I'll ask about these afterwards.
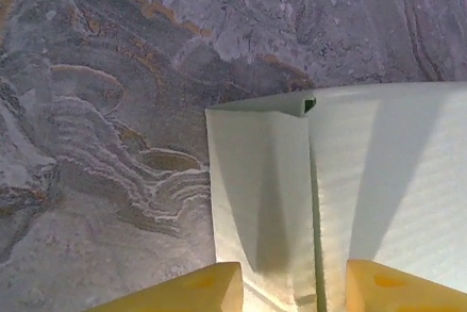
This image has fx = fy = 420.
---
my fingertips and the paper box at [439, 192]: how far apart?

About 0.049 metres straight-line.

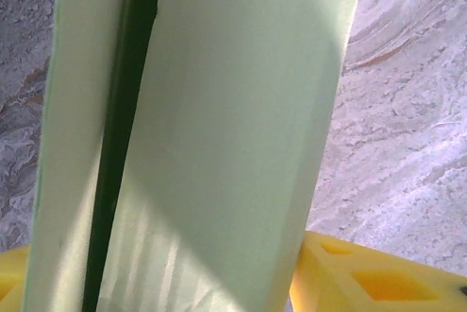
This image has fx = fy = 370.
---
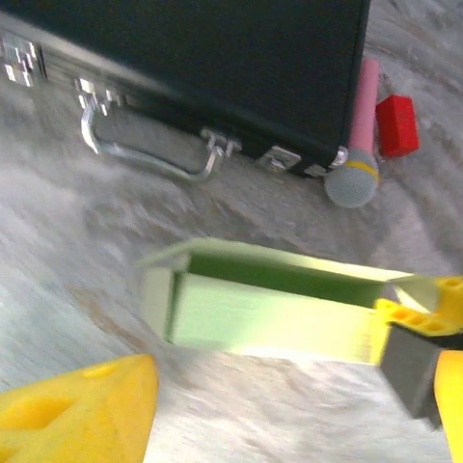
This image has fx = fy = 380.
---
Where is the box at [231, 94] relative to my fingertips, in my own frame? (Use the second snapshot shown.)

0.008 metres right, 0.045 metres up and 0.005 metres back.

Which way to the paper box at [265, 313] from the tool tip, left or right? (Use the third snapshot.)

Hmm, left.

